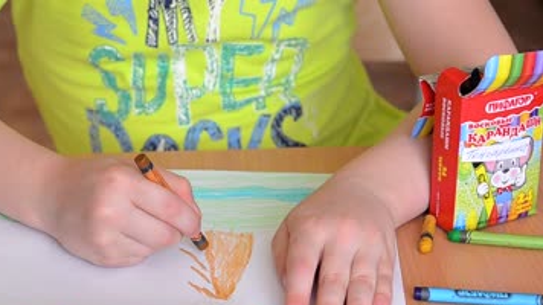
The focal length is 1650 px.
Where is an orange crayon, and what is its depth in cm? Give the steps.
Location: (162, 182)
Opposite edges: (139, 154), (205, 249)
Span in pixels = sqrt((205 - 139)^2 + (249 - 154)^2) = 116 px
Actual span: about 7.2 cm
Distance = focal length * actual span / span in pixels = 1650 * 7.2 / 116 = 102.4 cm
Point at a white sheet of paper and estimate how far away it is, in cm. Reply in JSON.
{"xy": [162, 281], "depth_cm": 102.0}
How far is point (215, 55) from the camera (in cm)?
124.4
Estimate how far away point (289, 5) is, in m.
1.238
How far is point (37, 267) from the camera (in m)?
1.031
